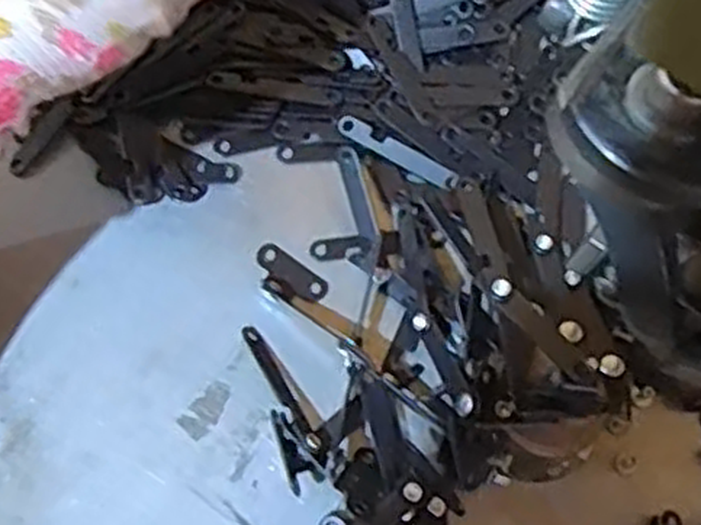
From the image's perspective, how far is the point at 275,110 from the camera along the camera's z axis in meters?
0.346

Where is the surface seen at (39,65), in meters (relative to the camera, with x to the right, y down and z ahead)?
(-0.083, -0.053, 0.237)

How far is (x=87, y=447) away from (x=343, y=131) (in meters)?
0.149

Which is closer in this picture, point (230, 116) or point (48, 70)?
point (48, 70)

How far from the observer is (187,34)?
34.4cm

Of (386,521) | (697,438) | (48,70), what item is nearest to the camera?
(48,70)

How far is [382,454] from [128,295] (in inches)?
4.21

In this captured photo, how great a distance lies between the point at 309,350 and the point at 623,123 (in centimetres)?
20.9

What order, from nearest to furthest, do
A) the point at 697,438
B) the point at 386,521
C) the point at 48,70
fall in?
the point at 48,70
the point at 386,521
the point at 697,438

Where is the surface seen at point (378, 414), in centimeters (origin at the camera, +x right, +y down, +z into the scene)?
(0.9, 5.2, 30.6)

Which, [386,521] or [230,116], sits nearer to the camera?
[386,521]

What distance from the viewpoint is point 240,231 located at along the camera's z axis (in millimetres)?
333

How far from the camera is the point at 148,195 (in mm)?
332

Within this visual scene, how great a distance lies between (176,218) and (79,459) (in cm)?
9.3

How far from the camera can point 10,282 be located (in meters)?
0.319

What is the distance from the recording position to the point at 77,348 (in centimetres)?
31.2

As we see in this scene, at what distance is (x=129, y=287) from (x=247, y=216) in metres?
0.051

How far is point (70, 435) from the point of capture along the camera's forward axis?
301mm

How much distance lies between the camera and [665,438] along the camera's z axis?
319mm

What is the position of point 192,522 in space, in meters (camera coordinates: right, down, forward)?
(-0.053, 0.087, 0.296)

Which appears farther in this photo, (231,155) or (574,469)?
(231,155)

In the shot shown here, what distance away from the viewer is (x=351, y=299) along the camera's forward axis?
329mm

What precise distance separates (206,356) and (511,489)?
11.6cm
